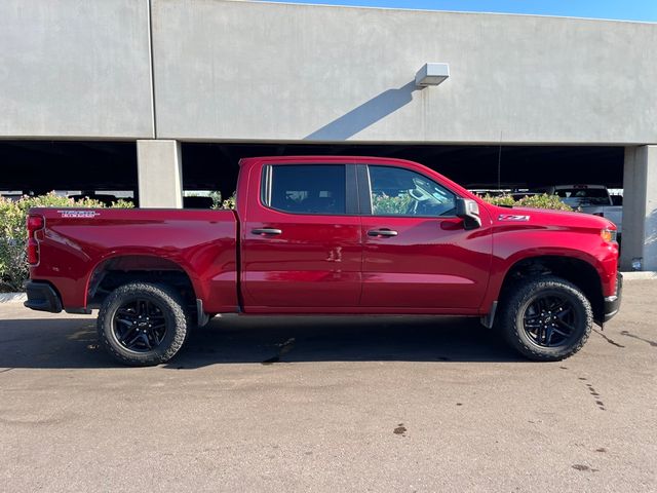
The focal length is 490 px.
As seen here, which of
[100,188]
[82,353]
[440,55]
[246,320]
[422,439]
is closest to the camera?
[422,439]

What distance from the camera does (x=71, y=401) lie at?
13.4 feet

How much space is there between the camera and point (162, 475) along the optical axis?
2977 mm

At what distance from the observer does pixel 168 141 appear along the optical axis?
9.45 meters

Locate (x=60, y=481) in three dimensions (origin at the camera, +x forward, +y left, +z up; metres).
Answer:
(2.92, 1.58, -1.38)

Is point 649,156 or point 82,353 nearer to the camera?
point 82,353

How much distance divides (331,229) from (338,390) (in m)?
1.47

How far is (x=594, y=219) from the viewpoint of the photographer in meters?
4.83

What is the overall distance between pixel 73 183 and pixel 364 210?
26246 millimetres

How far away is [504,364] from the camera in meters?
4.90

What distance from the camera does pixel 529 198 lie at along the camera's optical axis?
11.0 metres

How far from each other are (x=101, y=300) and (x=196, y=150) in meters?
11.3

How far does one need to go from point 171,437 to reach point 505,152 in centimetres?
1399

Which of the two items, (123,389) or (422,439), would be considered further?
(123,389)

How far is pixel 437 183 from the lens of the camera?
4.84 m

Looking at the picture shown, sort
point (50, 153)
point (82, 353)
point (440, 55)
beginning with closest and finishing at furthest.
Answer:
point (82, 353)
point (440, 55)
point (50, 153)

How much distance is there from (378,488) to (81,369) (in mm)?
3391

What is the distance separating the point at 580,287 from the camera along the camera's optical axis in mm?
5148

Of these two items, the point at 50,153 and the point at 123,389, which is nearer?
the point at 123,389

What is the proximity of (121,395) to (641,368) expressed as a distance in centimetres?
480

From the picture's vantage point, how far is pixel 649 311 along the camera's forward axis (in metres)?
7.14

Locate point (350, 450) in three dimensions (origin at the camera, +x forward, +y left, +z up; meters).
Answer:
(3.24, -0.14, -1.34)

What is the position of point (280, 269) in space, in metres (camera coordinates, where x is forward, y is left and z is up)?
(4.72, 0.46, -0.22)
